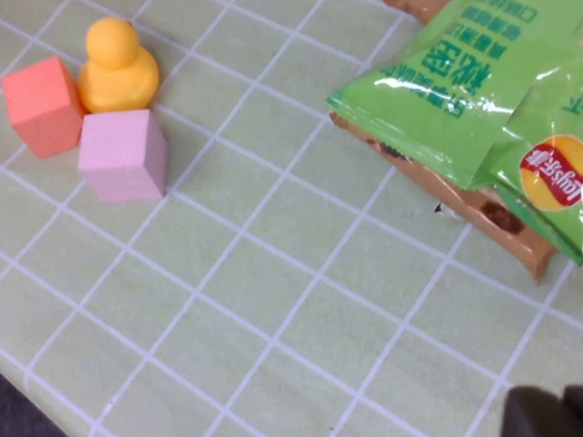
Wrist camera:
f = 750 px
The distance between the lens and the point at x=516, y=330 is 35 centimeters.
From the lens, the point at x=345, y=108 is about 37 centimeters away.
The camera sees the point at x=282, y=30 at a depth of 45 centimeters.
